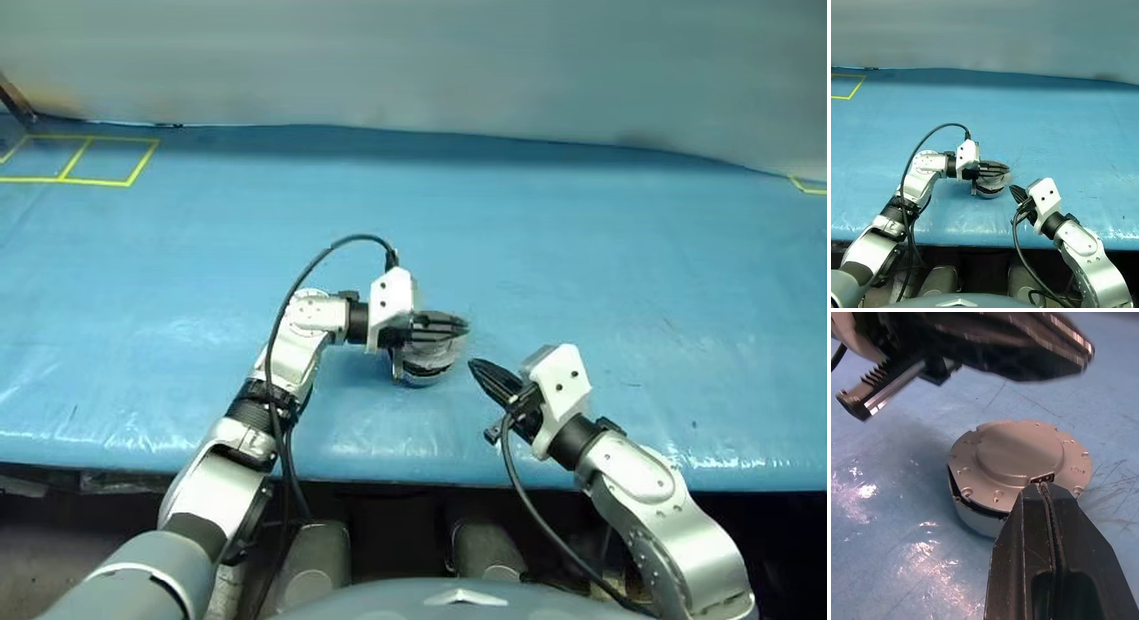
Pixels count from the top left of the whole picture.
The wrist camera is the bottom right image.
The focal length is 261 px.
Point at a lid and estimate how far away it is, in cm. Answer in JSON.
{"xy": [1016, 459], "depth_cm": 16.7}
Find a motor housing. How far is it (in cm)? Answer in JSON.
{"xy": [974, 517], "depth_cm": 16.1}
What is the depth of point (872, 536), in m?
0.193
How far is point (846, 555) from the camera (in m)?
0.184
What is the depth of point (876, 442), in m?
0.264
